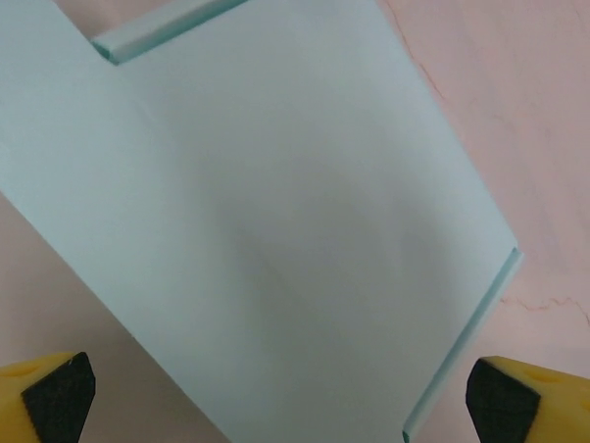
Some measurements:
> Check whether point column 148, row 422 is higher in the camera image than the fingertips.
no
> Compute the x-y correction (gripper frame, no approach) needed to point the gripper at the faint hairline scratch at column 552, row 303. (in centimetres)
right: 18.1 cm; down: 8.1 cm
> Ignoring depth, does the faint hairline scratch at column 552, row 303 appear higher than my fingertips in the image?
yes
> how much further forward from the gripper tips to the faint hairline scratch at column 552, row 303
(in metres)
0.137 m
